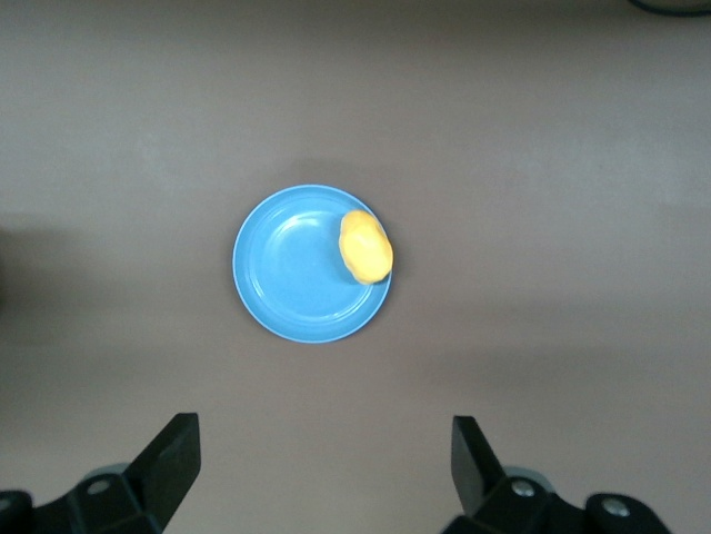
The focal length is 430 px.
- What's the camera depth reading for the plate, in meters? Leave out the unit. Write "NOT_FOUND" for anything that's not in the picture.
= 0.558
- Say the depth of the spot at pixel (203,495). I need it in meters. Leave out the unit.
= 0.593
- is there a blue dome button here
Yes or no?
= no
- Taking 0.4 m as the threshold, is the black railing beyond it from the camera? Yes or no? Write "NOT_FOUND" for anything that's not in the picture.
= NOT_FOUND
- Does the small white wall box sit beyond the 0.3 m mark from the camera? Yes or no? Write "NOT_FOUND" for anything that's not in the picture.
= NOT_FOUND
